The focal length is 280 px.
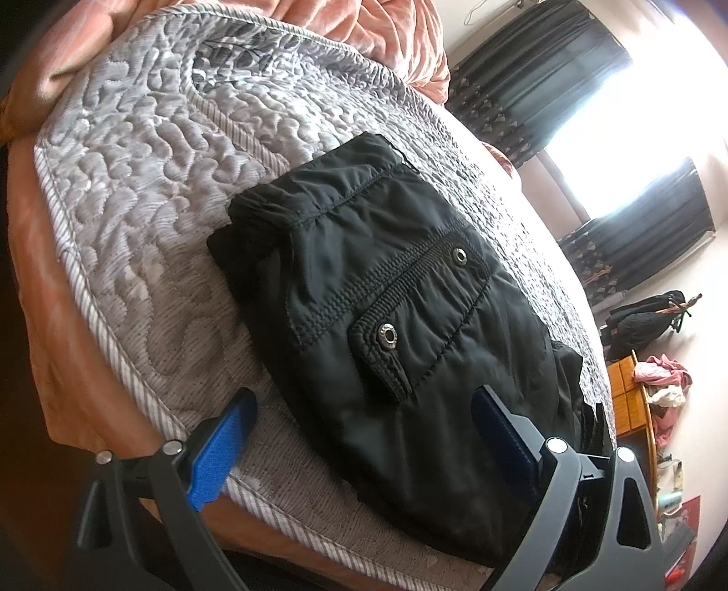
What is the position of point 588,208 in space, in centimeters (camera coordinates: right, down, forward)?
(286.7, -126.8, 249.3)

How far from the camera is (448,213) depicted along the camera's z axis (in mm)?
191

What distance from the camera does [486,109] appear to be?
2.30 metres

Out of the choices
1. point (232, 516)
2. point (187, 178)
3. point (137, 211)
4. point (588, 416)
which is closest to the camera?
point (232, 516)

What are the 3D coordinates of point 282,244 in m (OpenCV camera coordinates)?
(-0.032, -0.025, 0.105)

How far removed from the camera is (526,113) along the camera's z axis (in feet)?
6.94

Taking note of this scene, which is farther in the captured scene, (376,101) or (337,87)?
(376,101)

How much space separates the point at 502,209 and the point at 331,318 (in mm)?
570

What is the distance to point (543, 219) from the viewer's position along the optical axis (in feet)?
9.31

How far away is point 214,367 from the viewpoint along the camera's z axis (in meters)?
0.11

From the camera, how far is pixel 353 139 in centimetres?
17.5

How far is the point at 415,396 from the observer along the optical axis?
0.13 meters

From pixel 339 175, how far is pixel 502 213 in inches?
19.52

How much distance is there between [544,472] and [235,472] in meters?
0.12

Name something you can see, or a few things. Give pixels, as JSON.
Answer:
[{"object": "grey quilted bedspread", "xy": [137, 182]}]

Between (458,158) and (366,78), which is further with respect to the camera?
(458,158)

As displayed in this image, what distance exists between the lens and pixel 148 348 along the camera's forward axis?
0.09 meters

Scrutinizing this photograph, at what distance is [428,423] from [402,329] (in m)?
0.05
